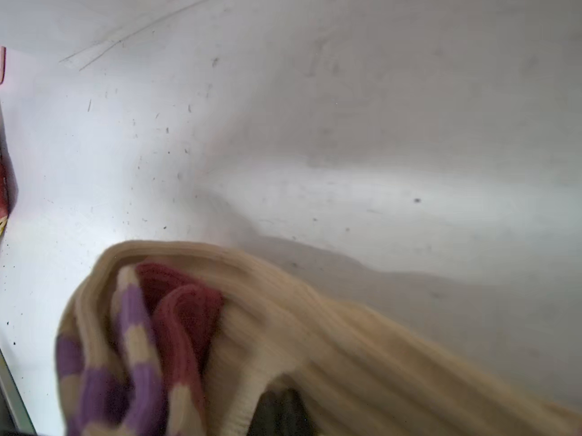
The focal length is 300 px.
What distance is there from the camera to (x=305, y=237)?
0.095m

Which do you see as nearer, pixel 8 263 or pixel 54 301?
pixel 54 301

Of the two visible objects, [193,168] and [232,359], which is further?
[193,168]

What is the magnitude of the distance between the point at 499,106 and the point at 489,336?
0.152 feet

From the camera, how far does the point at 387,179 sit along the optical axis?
8.0 cm

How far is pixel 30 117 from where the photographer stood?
305 millimetres

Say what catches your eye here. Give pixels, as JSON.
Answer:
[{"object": "tan sock", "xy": [339, 350]}]

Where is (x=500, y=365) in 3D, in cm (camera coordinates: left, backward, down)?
(-4.5, -6.6, 3.0)

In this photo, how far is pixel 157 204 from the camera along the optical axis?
143mm

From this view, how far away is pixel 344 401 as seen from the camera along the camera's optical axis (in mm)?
80

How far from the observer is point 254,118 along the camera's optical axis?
10.9 cm

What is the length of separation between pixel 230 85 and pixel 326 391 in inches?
4.09

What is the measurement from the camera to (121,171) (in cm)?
16.6

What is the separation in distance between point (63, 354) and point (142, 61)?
136 mm

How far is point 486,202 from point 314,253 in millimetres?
45

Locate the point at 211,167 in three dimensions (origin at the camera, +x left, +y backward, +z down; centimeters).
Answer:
(3.3, -12.2, -1.9)

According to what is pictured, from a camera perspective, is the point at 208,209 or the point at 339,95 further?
the point at 208,209

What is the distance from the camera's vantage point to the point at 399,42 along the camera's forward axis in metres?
0.079
